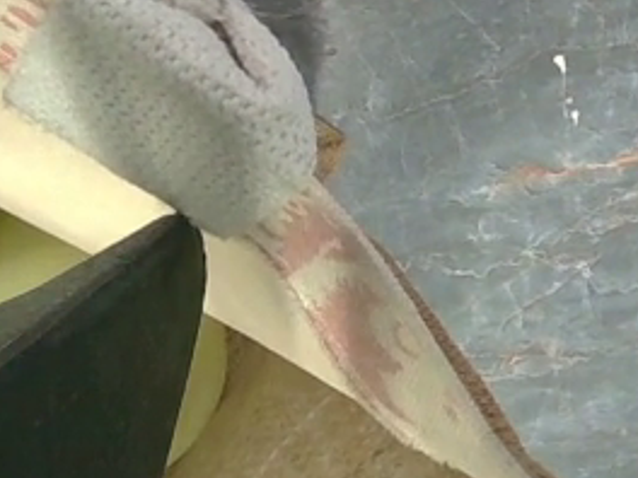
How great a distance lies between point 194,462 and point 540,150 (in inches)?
7.56

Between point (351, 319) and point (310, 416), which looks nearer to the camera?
point (351, 319)

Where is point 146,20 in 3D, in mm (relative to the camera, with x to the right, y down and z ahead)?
(-23, -29, 128)

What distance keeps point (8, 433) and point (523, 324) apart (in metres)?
0.343

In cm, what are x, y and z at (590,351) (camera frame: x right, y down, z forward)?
(12.5, 5.2, 42.7)

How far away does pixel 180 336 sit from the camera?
5.65 inches

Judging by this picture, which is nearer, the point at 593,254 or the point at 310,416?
the point at 310,416

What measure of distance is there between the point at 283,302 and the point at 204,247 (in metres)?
0.015

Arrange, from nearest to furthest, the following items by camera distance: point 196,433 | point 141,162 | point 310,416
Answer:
1. point 141,162
2. point 310,416
3. point 196,433

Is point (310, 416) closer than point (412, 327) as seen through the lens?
No

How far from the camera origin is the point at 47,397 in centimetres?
10.3

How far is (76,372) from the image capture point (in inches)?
4.33

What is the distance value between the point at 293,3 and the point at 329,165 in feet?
0.215

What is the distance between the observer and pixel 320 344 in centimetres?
15.7

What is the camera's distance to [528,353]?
42.3 centimetres

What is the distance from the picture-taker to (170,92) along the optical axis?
5.16 inches

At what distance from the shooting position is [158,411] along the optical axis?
135 millimetres

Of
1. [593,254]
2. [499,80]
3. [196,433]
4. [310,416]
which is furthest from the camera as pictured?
[593,254]

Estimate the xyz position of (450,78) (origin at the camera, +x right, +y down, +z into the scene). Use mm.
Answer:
(52, -63, 365)

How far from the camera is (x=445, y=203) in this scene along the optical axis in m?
0.388

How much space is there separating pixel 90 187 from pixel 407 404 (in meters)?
0.066

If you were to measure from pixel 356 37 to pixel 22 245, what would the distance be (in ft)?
0.478

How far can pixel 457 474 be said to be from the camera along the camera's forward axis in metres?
0.173
